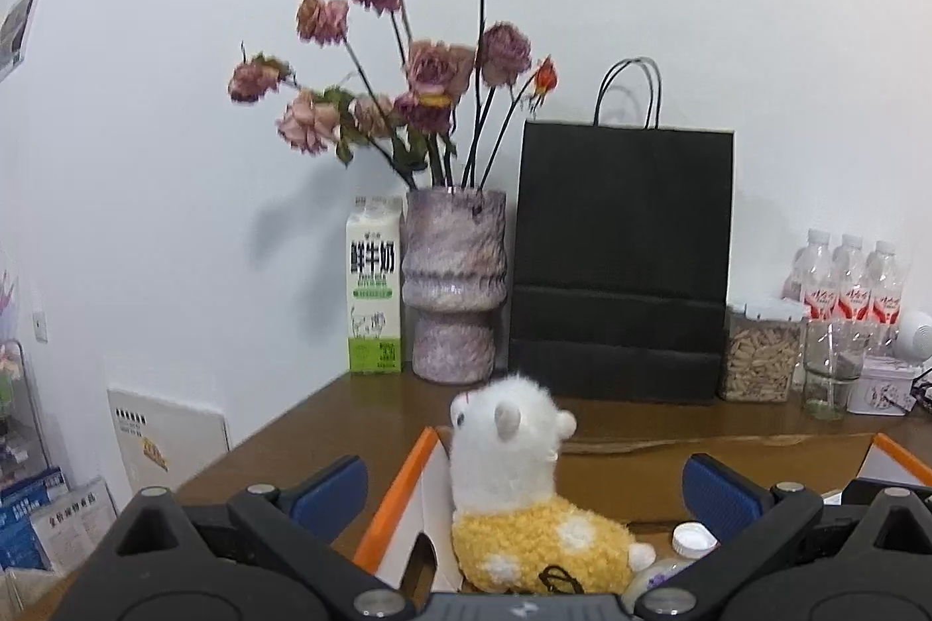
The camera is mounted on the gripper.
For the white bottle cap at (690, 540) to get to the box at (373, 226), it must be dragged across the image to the left.
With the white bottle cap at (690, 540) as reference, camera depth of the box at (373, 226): farther.
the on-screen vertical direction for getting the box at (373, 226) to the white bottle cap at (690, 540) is down
